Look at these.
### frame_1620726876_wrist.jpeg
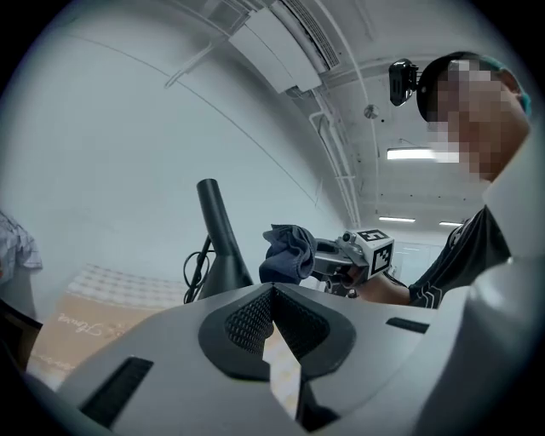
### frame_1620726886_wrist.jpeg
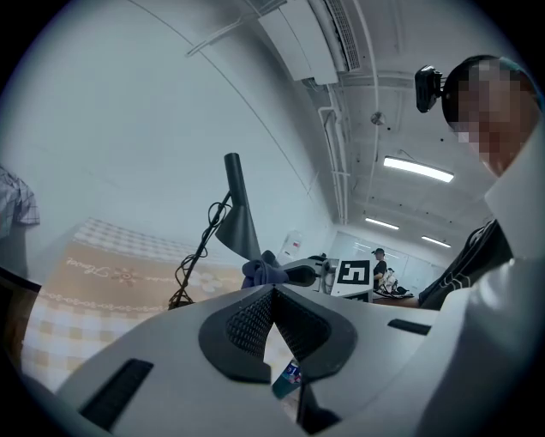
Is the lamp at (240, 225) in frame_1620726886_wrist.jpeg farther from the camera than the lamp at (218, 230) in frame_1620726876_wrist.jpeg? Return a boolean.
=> true
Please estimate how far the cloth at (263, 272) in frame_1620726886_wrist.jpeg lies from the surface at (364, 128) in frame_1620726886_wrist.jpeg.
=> 2.76 m
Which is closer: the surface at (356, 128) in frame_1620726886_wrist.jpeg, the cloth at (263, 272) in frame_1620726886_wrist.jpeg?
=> the cloth at (263, 272) in frame_1620726886_wrist.jpeg
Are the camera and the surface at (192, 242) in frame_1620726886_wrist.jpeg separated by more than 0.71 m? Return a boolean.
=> true
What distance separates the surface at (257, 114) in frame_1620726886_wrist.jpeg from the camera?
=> 1.13 m
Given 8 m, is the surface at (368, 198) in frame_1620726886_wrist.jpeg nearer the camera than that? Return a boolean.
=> true
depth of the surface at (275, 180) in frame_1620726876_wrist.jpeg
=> 1.48 m
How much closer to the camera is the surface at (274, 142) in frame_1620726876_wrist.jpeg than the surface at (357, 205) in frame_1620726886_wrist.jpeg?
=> 2.41 m
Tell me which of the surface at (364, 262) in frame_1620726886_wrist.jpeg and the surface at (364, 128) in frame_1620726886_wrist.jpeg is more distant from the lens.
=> the surface at (364, 128) in frame_1620726886_wrist.jpeg
